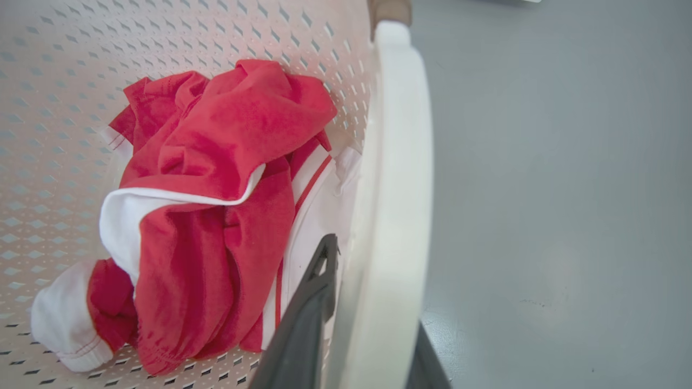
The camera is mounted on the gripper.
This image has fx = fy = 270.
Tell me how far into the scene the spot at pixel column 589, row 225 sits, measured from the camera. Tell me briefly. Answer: Maybe 30.2 cm.
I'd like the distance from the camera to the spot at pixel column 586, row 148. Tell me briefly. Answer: Its depth is about 34.1 cm.
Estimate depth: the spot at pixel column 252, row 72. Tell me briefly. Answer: I'd estimate 15.3 cm.
